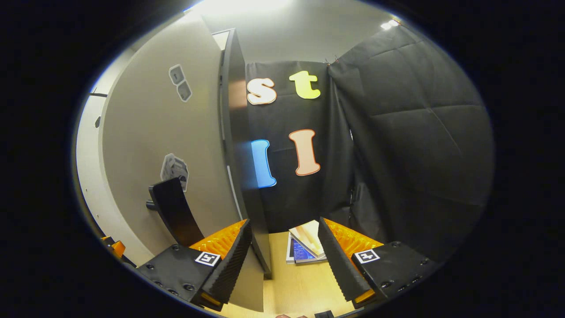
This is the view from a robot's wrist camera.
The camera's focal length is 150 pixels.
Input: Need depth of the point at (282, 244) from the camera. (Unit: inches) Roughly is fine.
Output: 27
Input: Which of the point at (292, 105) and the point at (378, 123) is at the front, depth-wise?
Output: point at (378, 123)
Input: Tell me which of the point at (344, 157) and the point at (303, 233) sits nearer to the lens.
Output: point at (303, 233)
